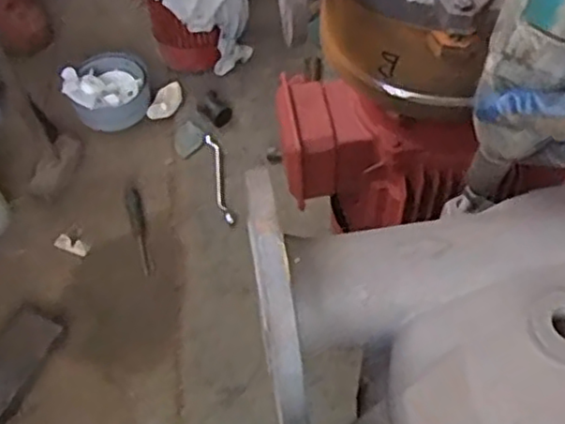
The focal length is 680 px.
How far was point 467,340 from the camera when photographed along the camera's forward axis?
0.406 meters

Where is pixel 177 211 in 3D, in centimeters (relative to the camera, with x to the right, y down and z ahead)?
(-21.6, -0.1, 138.5)

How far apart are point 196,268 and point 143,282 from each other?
105mm

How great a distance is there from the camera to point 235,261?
129.4 cm

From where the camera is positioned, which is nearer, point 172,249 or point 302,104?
point 302,104

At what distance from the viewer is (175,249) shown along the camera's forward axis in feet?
4.376

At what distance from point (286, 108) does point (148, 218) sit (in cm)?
49.5

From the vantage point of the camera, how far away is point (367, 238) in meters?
0.451

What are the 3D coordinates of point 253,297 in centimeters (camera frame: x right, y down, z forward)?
(-5.5, 16.2, 128.0)

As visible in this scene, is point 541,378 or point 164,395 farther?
point 164,395

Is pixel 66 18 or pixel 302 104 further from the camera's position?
pixel 66 18

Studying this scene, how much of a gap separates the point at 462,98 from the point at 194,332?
66.3 cm

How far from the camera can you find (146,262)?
4.318 feet

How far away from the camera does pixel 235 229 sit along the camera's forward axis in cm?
135.4

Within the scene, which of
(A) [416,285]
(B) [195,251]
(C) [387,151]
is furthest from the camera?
(B) [195,251]

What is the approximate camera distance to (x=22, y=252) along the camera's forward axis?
4.405 ft

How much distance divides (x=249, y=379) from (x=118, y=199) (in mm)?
491

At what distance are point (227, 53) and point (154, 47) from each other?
19.4cm

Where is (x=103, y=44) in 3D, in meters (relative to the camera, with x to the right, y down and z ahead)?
(-0.430, -0.402, 1.609)

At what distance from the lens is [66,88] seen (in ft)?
4.665

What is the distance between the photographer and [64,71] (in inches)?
56.52

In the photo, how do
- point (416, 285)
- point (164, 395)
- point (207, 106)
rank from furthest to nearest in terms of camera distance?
1. point (207, 106)
2. point (164, 395)
3. point (416, 285)

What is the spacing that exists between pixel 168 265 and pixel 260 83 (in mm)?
501
